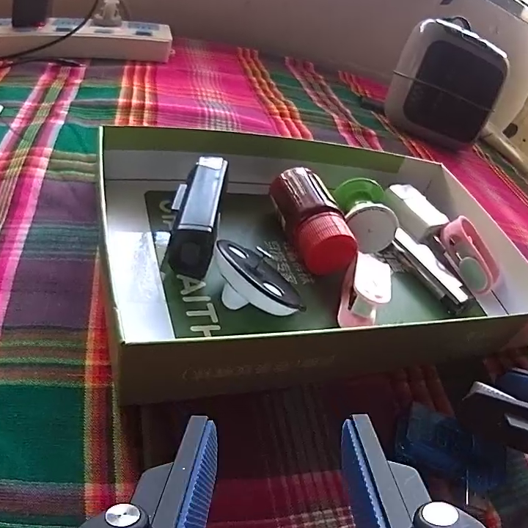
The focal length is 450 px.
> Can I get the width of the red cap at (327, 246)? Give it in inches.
1.1in.
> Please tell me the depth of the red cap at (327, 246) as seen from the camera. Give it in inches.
8.4in.
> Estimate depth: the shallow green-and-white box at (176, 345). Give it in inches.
5.2in.
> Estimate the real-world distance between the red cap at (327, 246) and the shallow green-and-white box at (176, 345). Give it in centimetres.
10.5cm.
